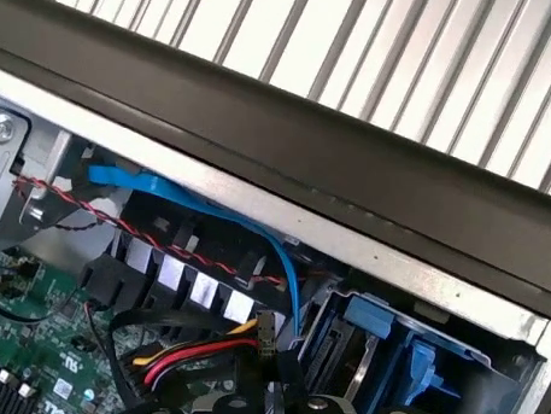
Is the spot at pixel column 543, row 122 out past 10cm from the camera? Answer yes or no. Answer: Yes.
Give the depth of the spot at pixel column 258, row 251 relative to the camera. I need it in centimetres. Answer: 23.3cm.
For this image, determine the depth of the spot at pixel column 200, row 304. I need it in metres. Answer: 0.245m.
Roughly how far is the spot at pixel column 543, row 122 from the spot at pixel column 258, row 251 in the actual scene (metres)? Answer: 0.225m.
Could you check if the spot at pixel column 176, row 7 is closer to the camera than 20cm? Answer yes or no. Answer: No.
